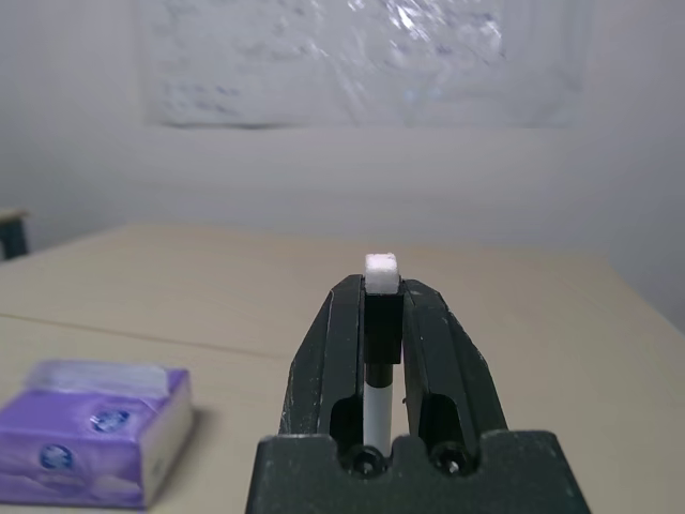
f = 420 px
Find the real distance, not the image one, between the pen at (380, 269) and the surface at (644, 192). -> Approx. 52.7 inches.
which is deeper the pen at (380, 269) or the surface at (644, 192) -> The surface at (644, 192).
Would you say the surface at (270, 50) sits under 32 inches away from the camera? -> No.
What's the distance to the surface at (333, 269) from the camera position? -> Approx. 32.3 inches.
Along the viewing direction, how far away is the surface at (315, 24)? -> Approx. 47.8 inches.
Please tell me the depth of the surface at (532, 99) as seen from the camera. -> Approx. 45.0 inches.
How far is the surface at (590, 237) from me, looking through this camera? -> Approx. 48.0 inches.
